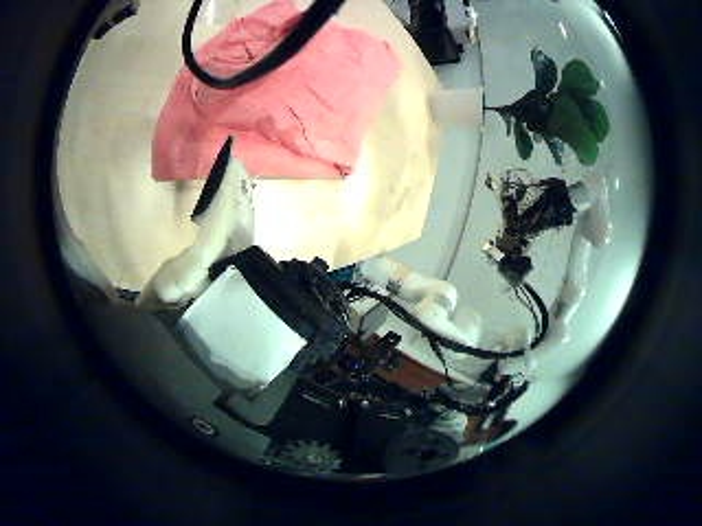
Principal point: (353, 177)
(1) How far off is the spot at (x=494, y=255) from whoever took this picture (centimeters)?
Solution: 25.0 centimeters
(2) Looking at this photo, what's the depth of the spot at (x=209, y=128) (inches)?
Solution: 5.7 inches
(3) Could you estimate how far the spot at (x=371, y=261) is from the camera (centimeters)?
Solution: 50.6 centimeters
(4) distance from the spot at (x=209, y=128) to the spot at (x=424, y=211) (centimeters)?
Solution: 82.0 centimeters
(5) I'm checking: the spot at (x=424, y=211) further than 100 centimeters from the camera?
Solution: Nope
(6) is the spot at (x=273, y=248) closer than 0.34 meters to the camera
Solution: Yep
